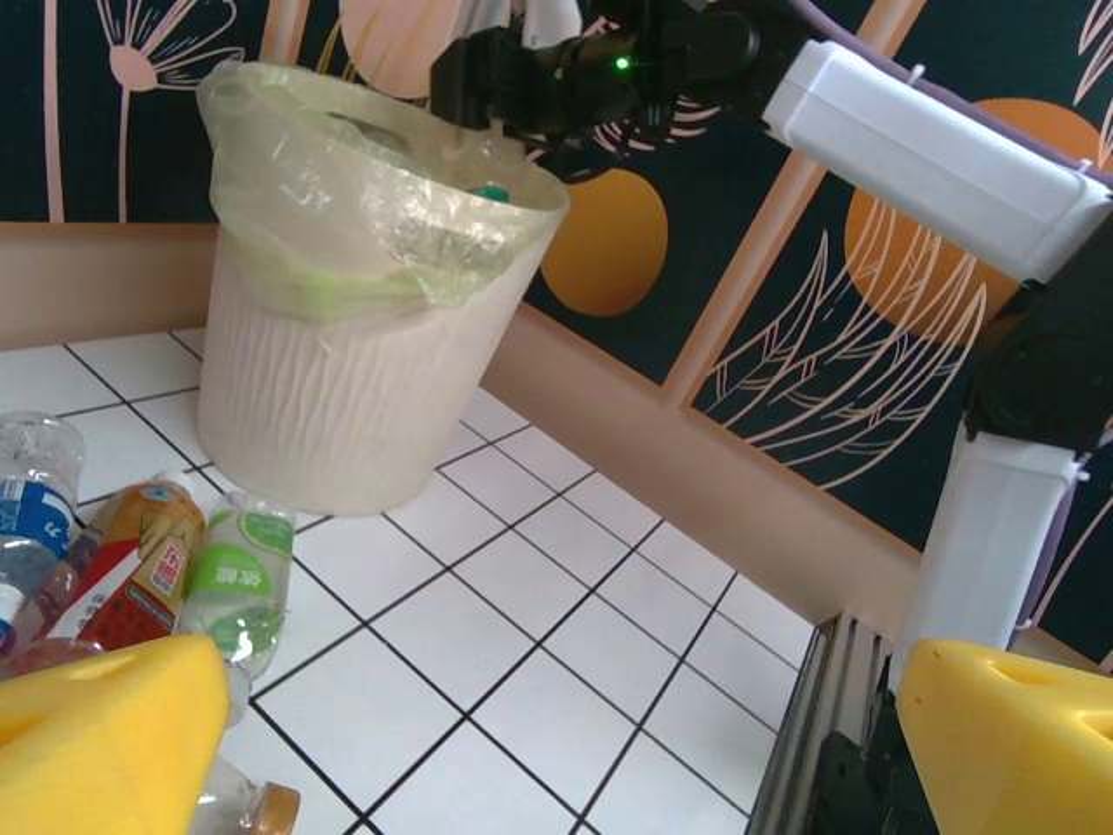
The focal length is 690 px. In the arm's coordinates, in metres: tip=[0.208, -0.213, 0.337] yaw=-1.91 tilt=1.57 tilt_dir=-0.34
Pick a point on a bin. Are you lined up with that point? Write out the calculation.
Bin: at (348, 383)
Spot straight below the gripper: below the picture
Offset right in the picture ≈ -0.089 m
Offset up in the picture ≈ 0.379 m
Picture right, in the arm's axes = (cos(yaw), sin(yaw)) = (cos(-1.91), sin(-1.91)) = (-0.333, -0.943)
Picture up, in the arm's axes = (-sin(yaw), cos(yaw)) = (0.943, -0.333)
Move = offset right × picture right + offset up × picture up = -0.089 × (-0.333, -0.943) + 0.379 × (0.943, -0.333) = (0.387, -0.042) m
Goal = tip + move = (0.208, -0.213) + (0.387, -0.042) = (0.595, -0.255) m
Distance to move = √(0.387² + (-0.042)²) = 0.389 m
Lined up (within 0.02 m)? 0.389 ≥ 0.02, so no
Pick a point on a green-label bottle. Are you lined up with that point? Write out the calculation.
Green-label bottle: at (235, 583)
Spot straight below the gripper: below the picture
Offset right in the picture ≈ -0.103 m
Offset up in the picture ≈ 0.261 m
Picture right, in the arm's axes = (cos(yaw), sin(yaw)) = (cos(-1.91), sin(-1.91)) = (-0.333, -0.943)
Picture up, in the arm's axes = (-sin(yaw), cos(yaw)) = (0.943, -0.333)
Move = offset right × picture right + offset up × picture up = -0.103 × (-0.333, -0.943) + 0.261 × (0.943, -0.333) = (0.280, 0.010) m
Goal = tip + move = (0.208, -0.213) + (0.280, 0.010) = (0.488, -0.203) m
Distance to move = √(0.280² + 0.010²) = 0.280 m
Lined up (within 0.02 m)? 0.280 ≥ 0.02, so no
